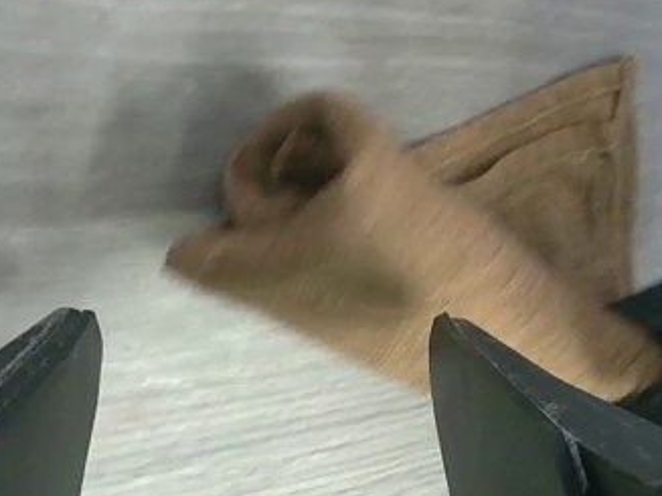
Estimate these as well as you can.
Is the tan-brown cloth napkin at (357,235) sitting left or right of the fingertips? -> Right
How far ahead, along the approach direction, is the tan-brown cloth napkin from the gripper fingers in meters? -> ~0.018 m
